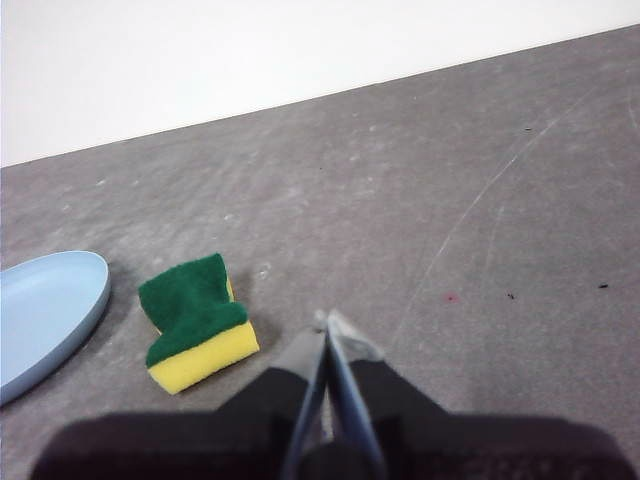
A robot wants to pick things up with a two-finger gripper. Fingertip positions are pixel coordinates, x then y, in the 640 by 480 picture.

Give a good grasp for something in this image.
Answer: [[146, 339], [243, 292]]

